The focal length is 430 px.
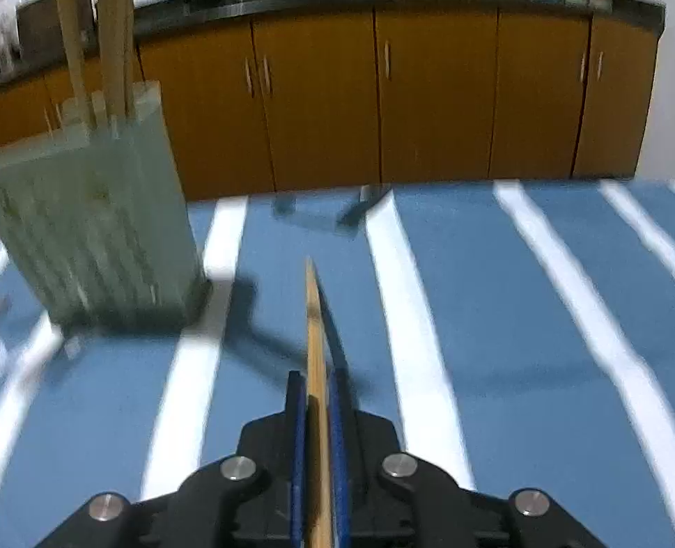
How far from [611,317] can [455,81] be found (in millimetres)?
1260

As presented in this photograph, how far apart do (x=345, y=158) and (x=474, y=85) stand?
0.524 meters

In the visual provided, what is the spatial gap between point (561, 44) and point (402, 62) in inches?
23.60

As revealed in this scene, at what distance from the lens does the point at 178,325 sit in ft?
0.884

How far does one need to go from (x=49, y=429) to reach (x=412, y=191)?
1.164ft

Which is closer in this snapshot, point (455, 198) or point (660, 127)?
point (455, 198)

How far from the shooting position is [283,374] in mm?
239

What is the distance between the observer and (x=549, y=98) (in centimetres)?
133.6

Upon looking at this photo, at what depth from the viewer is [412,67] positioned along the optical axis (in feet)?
4.150

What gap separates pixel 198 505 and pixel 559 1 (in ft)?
5.621

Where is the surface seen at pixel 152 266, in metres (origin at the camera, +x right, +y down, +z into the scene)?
(-0.109, -0.005, 0.237)

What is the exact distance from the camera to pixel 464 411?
0.695 ft

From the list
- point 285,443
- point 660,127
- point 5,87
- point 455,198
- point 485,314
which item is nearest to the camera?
point 285,443

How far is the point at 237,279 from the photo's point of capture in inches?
12.11

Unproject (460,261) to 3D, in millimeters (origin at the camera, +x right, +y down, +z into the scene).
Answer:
(92, -9, 312)

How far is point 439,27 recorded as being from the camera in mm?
1179

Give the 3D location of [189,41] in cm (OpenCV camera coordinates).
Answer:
(-45.6, -73.3, 114.2)

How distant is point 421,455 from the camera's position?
19.4 cm

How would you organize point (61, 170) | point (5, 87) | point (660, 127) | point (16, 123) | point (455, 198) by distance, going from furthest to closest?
point (660, 127) → point (16, 123) → point (5, 87) → point (455, 198) → point (61, 170)

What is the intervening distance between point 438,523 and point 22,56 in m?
2.289

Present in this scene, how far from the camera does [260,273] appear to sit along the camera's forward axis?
0.313 meters

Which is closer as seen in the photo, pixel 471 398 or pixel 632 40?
pixel 471 398

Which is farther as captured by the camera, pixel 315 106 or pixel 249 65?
pixel 315 106
